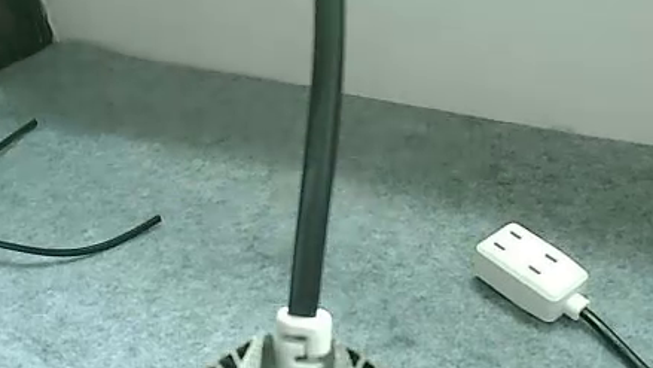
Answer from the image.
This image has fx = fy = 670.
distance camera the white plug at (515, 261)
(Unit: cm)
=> 32.0 centimetres
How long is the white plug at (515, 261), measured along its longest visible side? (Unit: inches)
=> 2.2 inches
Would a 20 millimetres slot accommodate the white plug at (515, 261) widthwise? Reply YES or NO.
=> NO
